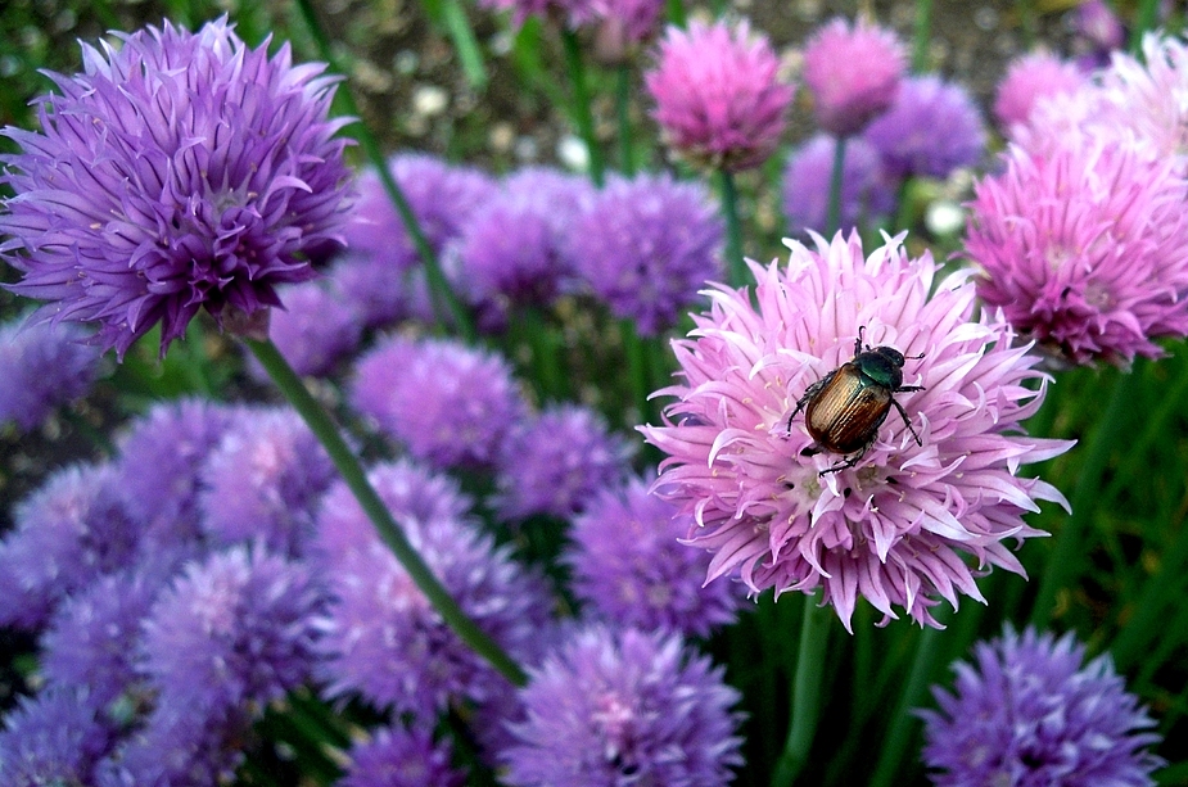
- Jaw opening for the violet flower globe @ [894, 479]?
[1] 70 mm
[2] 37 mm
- [2] 37 mm
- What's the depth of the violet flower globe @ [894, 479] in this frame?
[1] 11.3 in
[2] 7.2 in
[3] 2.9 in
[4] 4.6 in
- [4] 4.6 in
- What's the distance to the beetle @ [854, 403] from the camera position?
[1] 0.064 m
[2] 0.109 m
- [2] 0.109 m
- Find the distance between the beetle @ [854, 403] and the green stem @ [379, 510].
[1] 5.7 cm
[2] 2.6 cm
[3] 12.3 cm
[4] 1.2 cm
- [1] 5.7 cm
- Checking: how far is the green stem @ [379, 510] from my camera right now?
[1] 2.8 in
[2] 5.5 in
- [2] 5.5 in
